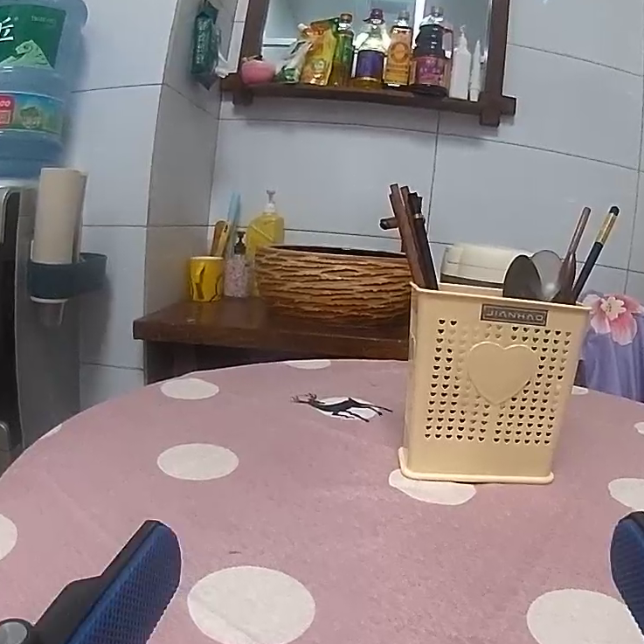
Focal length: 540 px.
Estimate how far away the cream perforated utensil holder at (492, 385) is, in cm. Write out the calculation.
Physical size ≈ 13.4 cm
Edge pixels: (409, 381), (570, 394)
Size in the image = sqrt((570 - 409)^2 + (394 - 381)^2) = 162 px
Distance from the camera = focal length * physical size / size in the image = 540 * 13.4 / 162 = 44.7 cm
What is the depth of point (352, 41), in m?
1.210
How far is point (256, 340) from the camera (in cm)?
97.8
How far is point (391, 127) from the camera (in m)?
1.330
